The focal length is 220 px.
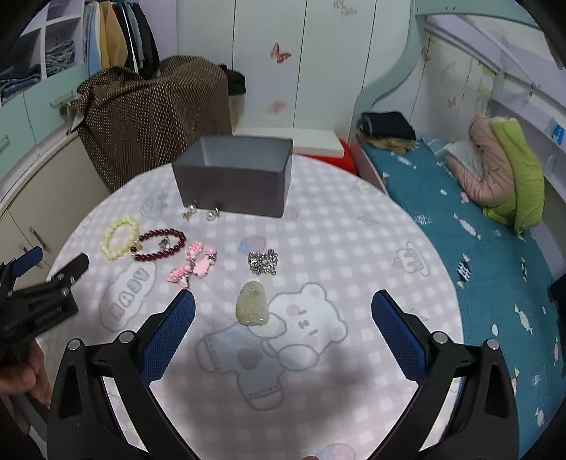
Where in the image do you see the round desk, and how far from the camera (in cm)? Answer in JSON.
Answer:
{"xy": [353, 226], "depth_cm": 26.9}

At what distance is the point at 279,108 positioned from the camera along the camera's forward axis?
121.0cm

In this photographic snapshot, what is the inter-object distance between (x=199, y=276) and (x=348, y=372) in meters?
0.168

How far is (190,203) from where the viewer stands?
0.275m

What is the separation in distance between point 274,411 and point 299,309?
0.097 m

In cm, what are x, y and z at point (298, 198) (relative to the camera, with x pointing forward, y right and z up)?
(30.3, 2.2, 4.5)

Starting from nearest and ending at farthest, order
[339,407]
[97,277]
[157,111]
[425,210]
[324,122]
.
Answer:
[339,407] → [97,277] → [157,111] → [425,210] → [324,122]

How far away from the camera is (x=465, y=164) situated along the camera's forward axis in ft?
2.853

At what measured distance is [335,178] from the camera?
1.119 ft

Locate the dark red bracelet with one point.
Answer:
(159,243)

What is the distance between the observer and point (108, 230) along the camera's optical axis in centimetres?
24.7

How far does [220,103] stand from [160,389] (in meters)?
0.972

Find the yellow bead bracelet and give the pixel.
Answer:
(120, 238)

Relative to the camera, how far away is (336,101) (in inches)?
45.41

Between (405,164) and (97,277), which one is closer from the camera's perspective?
(97,277)

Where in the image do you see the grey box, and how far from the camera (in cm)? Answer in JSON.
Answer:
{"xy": [233, 176], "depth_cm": 23.4}

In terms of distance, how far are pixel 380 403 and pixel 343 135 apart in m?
1.462

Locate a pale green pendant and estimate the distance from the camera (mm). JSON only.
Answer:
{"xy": [252, 307], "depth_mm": 186}

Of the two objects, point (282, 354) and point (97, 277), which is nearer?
point (282, 354)

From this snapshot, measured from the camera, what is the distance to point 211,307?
0.620ft

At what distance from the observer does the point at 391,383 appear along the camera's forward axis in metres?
0.139

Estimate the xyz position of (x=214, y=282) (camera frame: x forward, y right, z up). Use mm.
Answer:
(208, -68, -52)

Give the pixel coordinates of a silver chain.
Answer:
(263,262)
